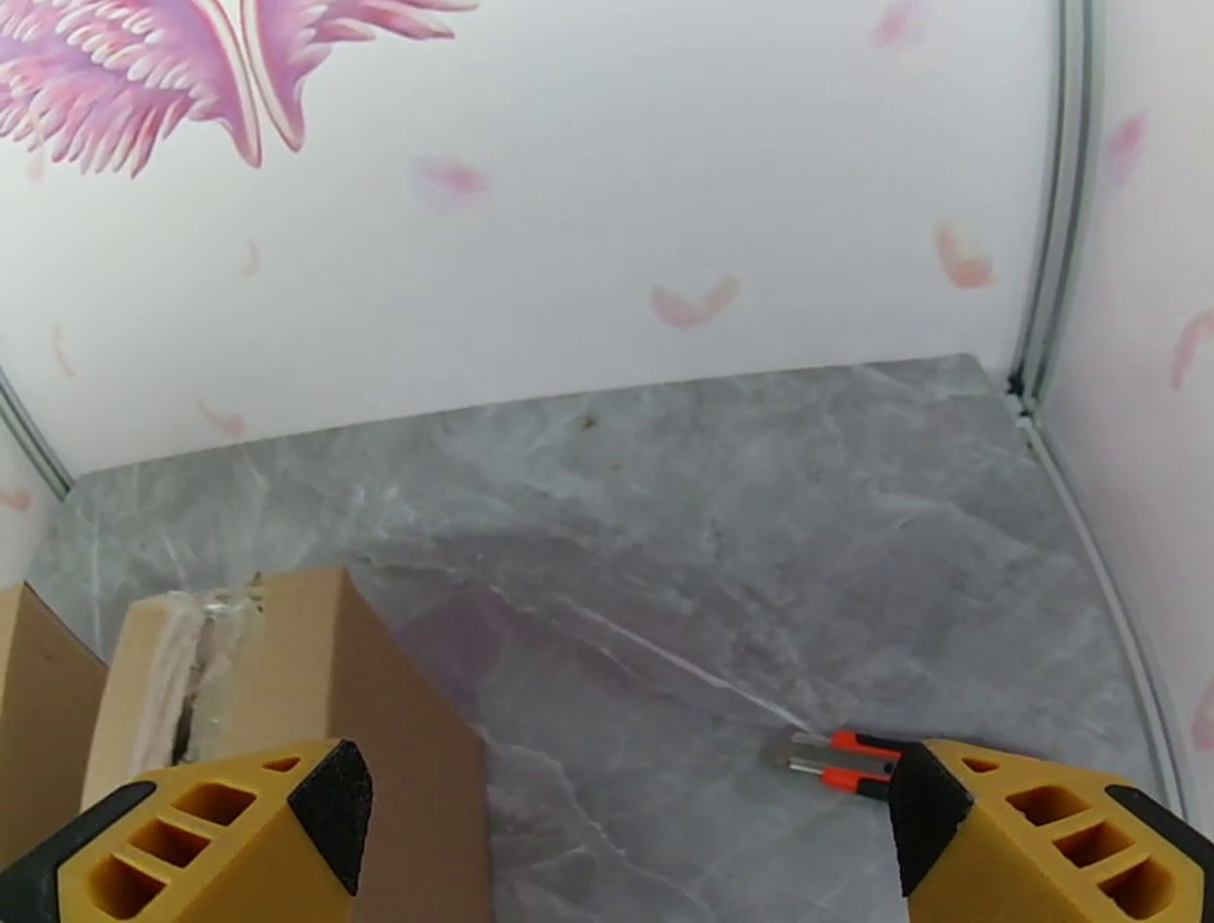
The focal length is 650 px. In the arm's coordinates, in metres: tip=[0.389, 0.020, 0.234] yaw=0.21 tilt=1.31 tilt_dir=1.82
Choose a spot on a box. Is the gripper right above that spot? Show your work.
Box: pixel (279, 661)
Where the gripper would land: (698, 918)
Error right in the picture ~ -0.135 m
Error up in the picture ~ 0.063 m
Picture right, in the arm's axes = (cos(yaw), sin(yaw)) = (cos(0.21), sin(0.21)) = (0.978, 0.208)
Picture up, in the arm's axes = (-sin(yaw), cos(yaw)) = (-0.208, 0.978)
Move = error right * picture right + error up * picture up = -0.135 * (0.978, 0.208) + 0.063 * (-0.208, 0.978) = (-0.145, 0.034) m
Target = tip + move = (0.389, 0.020) + (-0.145, 0.034) = (0.244, 0.054) m
Distance to move = sqrt((-0.145)**2 + 0.034**2) = 0.149 m
Lined up (within 0.02 m)? 0.149 >= 0.02, so no
